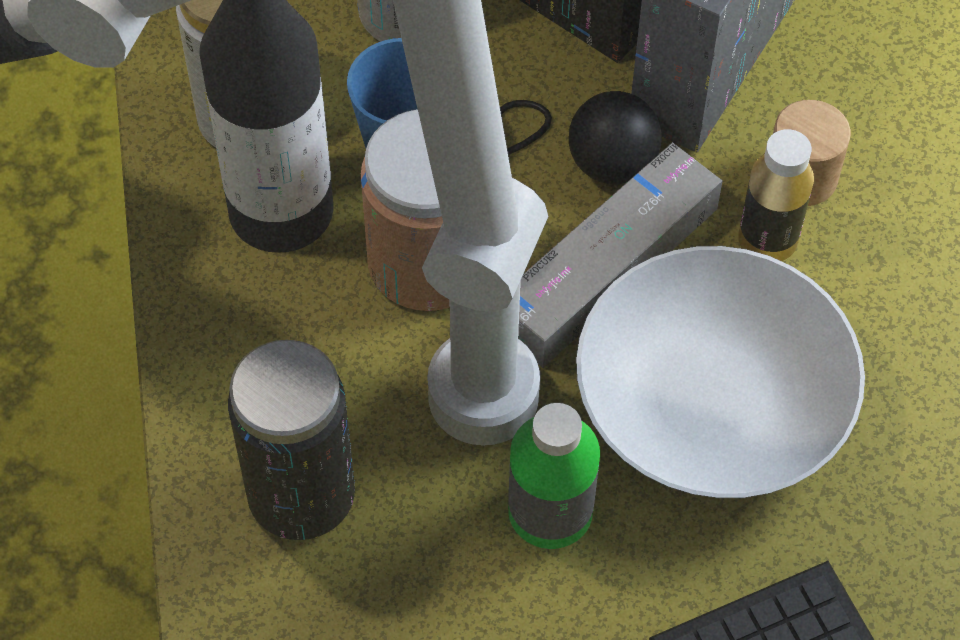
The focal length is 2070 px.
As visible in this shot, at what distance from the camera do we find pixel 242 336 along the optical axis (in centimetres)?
144.2

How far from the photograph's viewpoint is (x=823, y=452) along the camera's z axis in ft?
4.467

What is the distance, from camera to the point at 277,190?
4.623 ft

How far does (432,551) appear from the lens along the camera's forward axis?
136.0 cm

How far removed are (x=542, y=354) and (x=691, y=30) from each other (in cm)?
24.3

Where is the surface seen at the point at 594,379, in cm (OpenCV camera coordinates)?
(7.7, 4.0, 139.5)

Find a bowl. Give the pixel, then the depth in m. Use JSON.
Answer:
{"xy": [720, 371], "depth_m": 1.425}

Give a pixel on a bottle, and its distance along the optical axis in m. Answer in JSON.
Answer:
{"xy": [553, 477], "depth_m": 1.283}

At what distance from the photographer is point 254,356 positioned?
1.260m

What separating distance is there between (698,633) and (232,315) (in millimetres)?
396

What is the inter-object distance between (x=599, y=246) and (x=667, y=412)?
0.125 meters

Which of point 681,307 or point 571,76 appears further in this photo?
point 571,76

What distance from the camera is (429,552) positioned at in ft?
4.461

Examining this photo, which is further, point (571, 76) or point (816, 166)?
point (571, 76)

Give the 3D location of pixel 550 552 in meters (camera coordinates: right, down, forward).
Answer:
(0.046, 0.153, 1.360)

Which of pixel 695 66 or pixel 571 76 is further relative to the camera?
pixel 571 76

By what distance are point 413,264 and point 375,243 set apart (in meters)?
0.031

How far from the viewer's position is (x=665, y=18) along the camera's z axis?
4.649ft

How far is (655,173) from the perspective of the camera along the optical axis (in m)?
1.467
